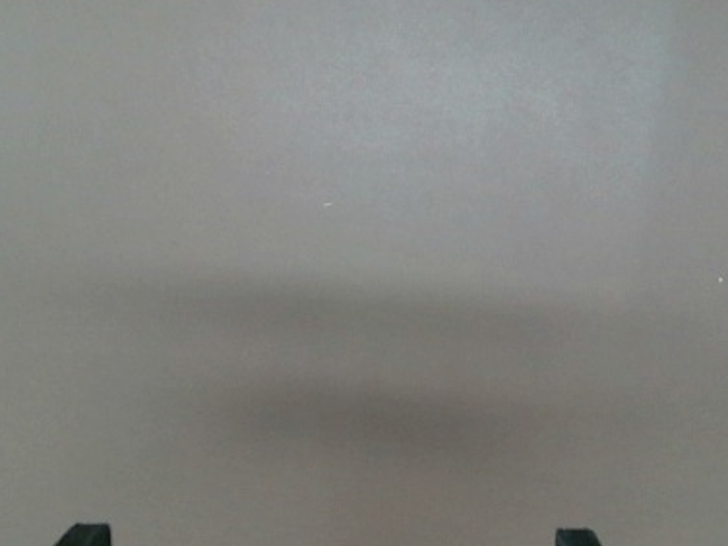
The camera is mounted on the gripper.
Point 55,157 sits 0.527 m from the camera.
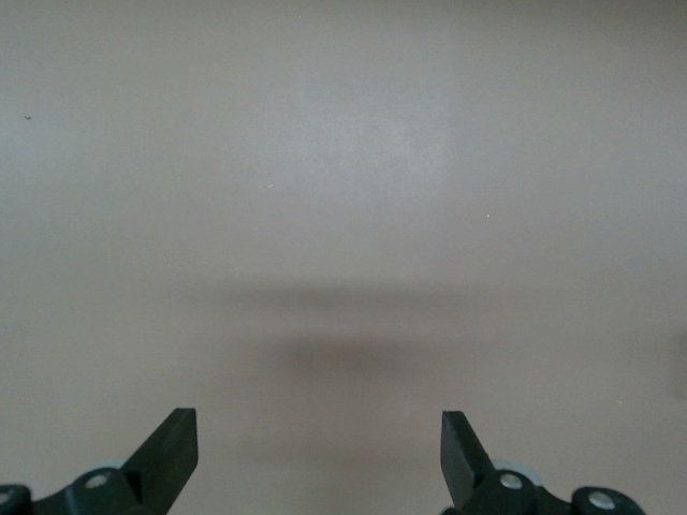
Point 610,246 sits 0.520 m from the camera.
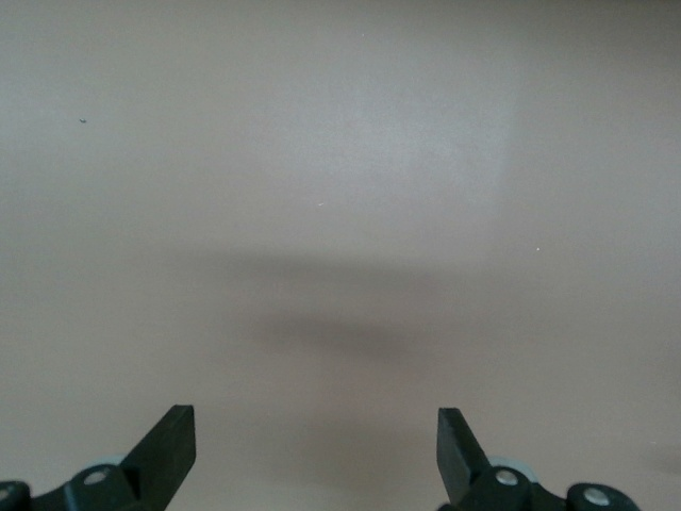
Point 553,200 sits 0.498 m from the camera.
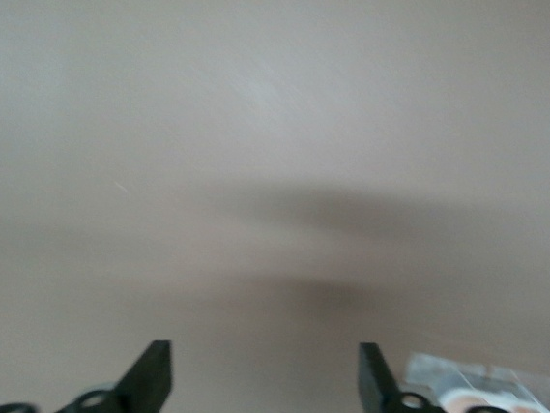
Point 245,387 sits 0.365 m from the camera.
